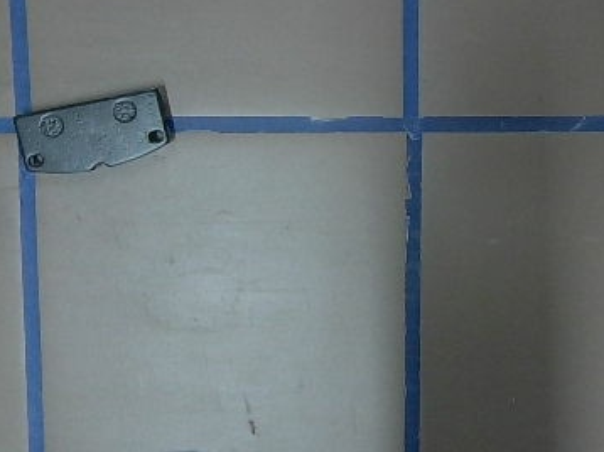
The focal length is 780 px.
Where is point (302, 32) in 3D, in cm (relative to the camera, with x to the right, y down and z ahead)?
(0.0, -11.8, 47.5)

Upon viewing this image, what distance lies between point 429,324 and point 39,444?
0.262 m

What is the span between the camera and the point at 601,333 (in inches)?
19.27

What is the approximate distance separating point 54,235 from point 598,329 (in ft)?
1.143

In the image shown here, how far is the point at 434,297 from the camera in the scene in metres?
0.494

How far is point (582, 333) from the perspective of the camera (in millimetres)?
490

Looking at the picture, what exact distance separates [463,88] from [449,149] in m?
0.038

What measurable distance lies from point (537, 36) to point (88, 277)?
0.318 metres

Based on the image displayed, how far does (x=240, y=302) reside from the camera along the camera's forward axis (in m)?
0.505

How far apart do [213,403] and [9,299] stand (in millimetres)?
144

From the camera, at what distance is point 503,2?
46.3 centimetres

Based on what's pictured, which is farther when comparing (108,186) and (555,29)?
(108,186)

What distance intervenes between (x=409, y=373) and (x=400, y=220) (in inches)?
3.92

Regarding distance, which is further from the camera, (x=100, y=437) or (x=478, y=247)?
(x=100, y=437)

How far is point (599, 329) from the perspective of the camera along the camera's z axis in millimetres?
489

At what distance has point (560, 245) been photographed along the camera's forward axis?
0.483 metres

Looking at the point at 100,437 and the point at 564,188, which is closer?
the point at 564,188

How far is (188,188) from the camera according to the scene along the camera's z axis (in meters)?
0.496

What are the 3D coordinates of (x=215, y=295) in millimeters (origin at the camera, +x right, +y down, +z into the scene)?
(-54, 44, 505)

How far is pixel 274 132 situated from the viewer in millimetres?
486

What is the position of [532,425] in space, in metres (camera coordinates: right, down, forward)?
(0.149, 0.129, 0.502)
